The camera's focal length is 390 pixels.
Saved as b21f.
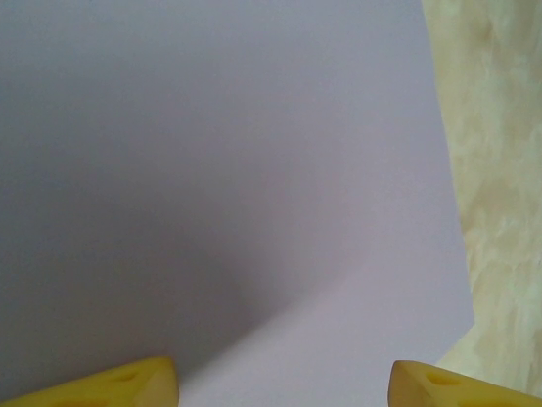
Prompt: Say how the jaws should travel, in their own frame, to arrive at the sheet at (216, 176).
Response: 0.017 meters left, then 0.043 meters up, then 0.025 meters forward

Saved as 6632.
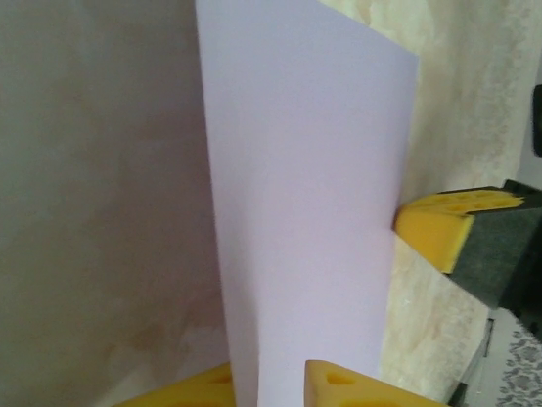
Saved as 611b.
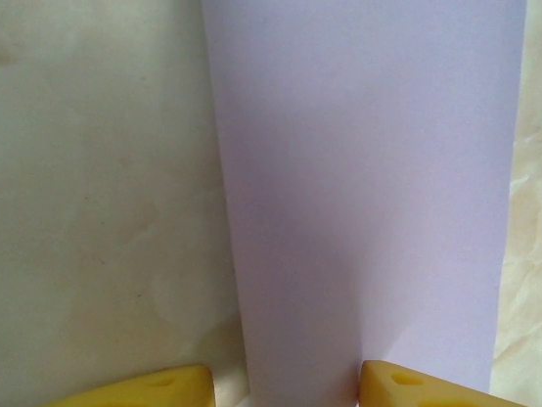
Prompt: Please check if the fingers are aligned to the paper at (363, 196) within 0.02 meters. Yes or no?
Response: No

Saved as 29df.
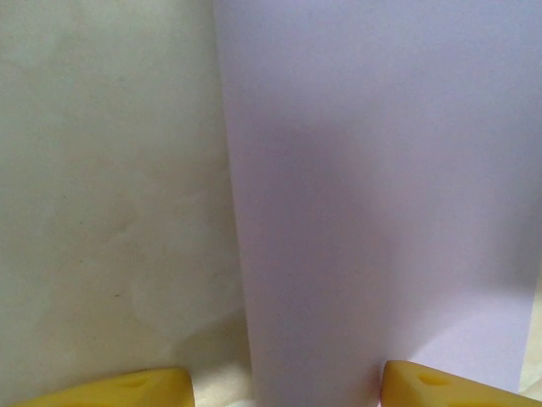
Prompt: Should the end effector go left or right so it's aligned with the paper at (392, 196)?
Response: Right

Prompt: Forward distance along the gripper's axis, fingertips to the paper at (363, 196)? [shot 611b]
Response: Around 0.018 meters

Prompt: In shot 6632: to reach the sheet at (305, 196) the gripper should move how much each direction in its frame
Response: 0.009 meters right, then 0.023 meters up, then 0.067 meters forward

